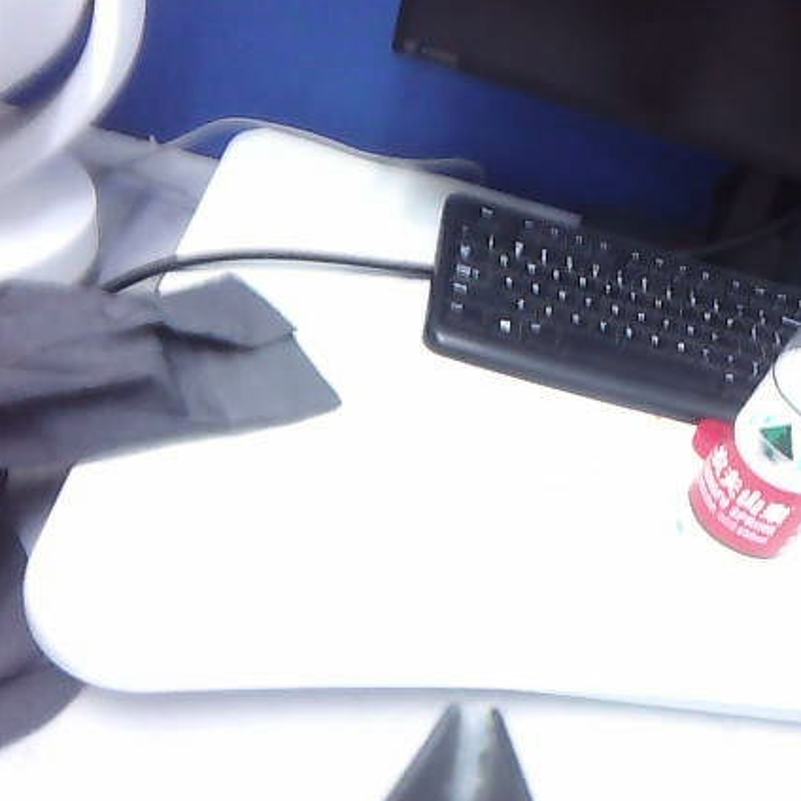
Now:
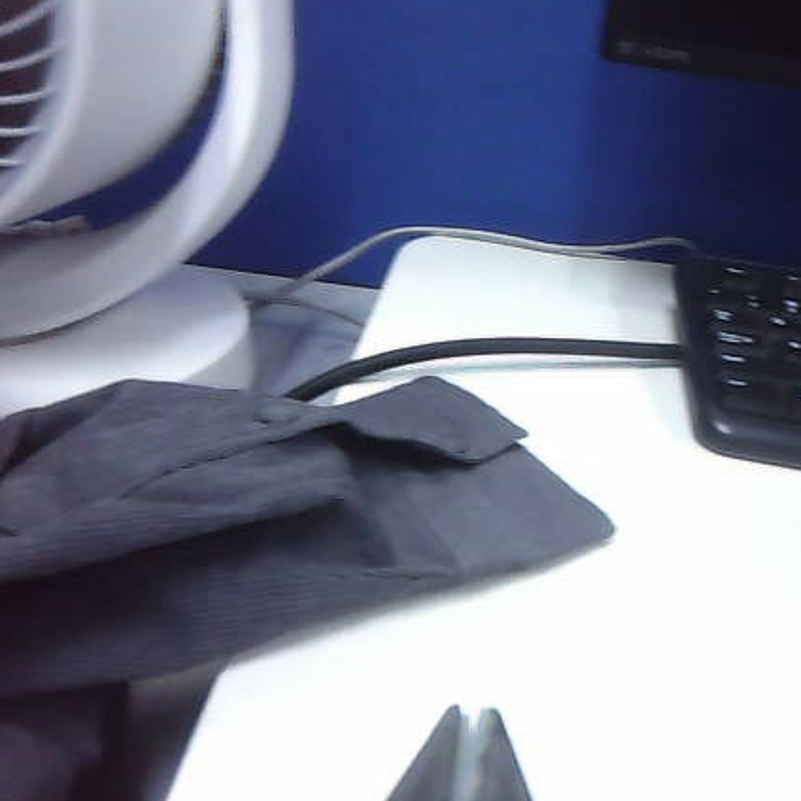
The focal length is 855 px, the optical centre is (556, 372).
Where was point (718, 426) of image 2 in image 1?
[437, 334]
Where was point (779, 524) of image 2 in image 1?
[456, 406]
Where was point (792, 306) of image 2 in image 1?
[518, 248]
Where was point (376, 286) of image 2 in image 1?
[217, 157]
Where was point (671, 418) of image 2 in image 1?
[411, 320]
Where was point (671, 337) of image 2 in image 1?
[433, 254]
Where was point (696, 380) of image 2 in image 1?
[432, 297]
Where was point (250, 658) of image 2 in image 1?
[91, 461]
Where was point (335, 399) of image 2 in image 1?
[160, 284]
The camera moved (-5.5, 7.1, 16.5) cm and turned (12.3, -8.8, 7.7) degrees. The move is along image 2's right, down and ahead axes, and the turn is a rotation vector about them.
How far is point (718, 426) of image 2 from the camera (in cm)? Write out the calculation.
Same point in image 1: (437, 334)
Lens distortion: small
Without the rotation = (437, 334) rotated by (-12.3, 8.8, -7.7) degrees = (577, 526)
Parallax in x = 577 − 718 = -141 px
Pixels from centre = 577 − 556 = 21 px
Depth = (focal length × move right − pixels from centre × move ahead) ÷ parallax = (855 × (-5.5) − 21 × 16.5) ÷ (-141) = (-4702.5 − 346.5) ÷ (-141) = -5049 ÷ (-141) = 35.8 cm
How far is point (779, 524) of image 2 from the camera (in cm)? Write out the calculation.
Same point in image 1: (456, 406)
Lens distortion: small
Without the rotation = (456, 406) rotated by (-12.3, 8.8, -7.7) degrees = (605, 598)
Parallax in x = 605 − 779 = -174 px
Pixels from centre = 605 − 556 = 49 px
Depth = (focal length × move right − pixels from centre × move ahead) ÷ parallax = (855 × (-5.5) − 49 × 16.5) ÷ (-174) = (-4702.5 − 808.5) ÷ (-174) = -5511 ÷ (-174) = 31.7 cm
